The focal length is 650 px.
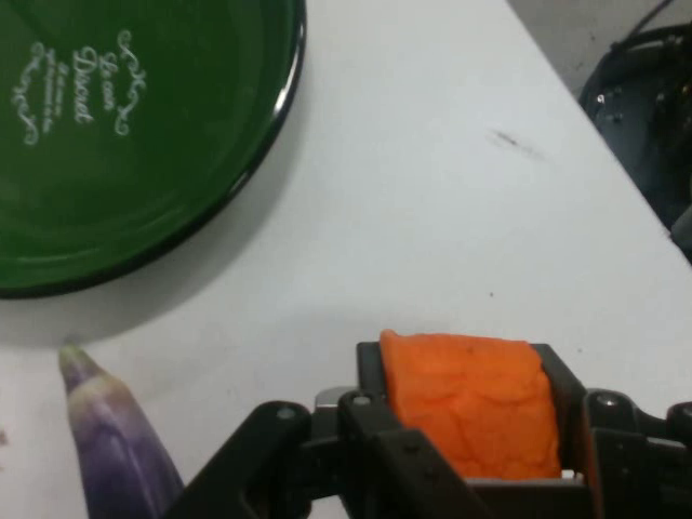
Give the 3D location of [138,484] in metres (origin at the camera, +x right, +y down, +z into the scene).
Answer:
(-0.068, 0.074, 0.215)

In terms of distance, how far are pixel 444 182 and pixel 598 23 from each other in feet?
2.347

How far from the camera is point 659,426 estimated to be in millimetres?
140

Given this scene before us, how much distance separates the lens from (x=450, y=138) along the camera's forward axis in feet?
0.915

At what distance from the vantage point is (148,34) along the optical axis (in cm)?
30.1

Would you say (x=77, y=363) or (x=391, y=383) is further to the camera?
(x=77, y=363)

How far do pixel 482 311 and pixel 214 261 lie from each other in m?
0.112

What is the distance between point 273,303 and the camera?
10.54 inches

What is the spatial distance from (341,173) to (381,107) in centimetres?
3.5

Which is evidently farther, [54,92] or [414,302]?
[54,92]

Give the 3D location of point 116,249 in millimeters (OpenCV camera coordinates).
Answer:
(-91, -4, 259)

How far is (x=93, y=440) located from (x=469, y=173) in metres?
0.175

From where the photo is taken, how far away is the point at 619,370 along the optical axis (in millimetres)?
247

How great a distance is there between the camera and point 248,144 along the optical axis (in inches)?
10.18

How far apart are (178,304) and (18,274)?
62 millimetres

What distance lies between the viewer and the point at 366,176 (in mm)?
278

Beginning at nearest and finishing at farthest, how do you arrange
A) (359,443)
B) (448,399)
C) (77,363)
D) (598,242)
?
(359,443) → (448,399) → (77,363) → (598,242)

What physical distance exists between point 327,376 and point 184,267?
0.251 ft

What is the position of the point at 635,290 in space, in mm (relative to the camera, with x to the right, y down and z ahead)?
(111, 12, 254)

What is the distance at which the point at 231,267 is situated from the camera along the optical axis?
274 millimetres

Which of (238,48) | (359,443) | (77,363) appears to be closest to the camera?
(359,443)

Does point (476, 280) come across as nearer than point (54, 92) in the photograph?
Yes

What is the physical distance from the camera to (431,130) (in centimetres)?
28.1
